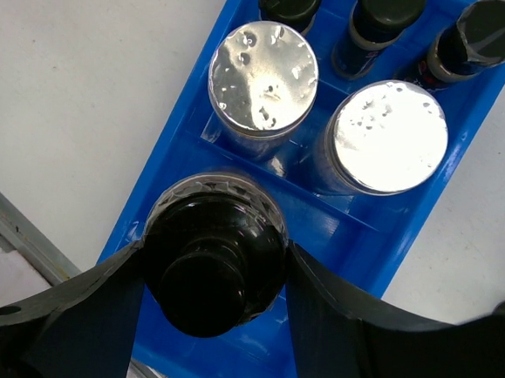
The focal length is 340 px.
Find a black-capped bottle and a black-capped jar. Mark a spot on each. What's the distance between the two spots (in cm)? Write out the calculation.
Black-capped bottle: at (473, 45), depth ≈ 20.6 cm
Black-capped jar: at (215, 238), depth ≈ 11.7 cm
Difference in the image plane ≈ 18.9 cm
Depth difference = 20.6 - 11.7 = 8.9 cm
Straight-line distance = sqrt(difference in the image plane^2 + depth difference^2) = sqrt(18.9^2 + 8.9^2) = 20.9 cm
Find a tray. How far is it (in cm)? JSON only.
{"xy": [361, 235], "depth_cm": 30.0}
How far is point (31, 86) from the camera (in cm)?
34.3
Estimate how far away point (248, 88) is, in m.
0.175
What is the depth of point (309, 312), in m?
0.101
